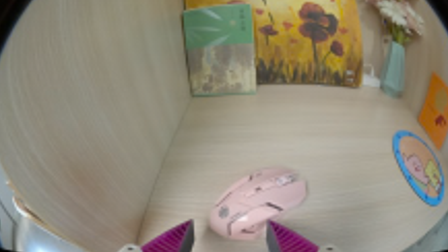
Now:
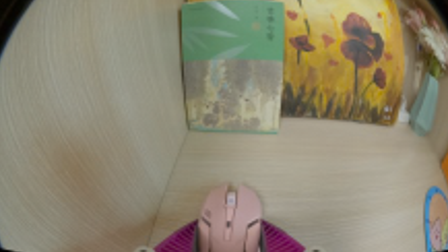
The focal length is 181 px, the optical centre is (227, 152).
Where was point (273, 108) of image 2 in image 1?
[250, 75]
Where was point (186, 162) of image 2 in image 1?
[191, 113]
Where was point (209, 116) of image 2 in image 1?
[206, 85]
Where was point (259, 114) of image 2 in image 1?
[240, 80]
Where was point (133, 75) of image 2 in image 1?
[159, 53]
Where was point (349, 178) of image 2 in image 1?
[309, 115]
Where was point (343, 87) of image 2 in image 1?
[305, 58]
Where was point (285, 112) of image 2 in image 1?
[261, 79]
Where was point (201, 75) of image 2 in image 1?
[199, 57]
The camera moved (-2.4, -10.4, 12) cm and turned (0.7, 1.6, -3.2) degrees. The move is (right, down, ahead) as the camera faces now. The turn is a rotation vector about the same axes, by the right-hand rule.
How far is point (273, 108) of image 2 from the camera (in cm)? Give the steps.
Match in image 1: (250, 75)
Lens distortion: too large to triangulate
Depth ≈ 29.3 cm
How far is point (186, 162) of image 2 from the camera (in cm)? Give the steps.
Match in image 1: (191, 113)
Lens distortion: small
With the camera's turn undone = (191, 113) rotated by (-0.7, -1.6, 3.2) degrees = (188, 113)
Disparity in y = 113 - 162 = -49 px
Pixels from centre = 113 - 152 = -39 px
Depth = (focal length · move down - pixels from centre · move ahead) / disparity = (181 · (-10.4) - (-39) · 12) / (-49) = (-1882.4 - (-468)) / (-49) = -1414.4 / (-49) = 28.9 cm
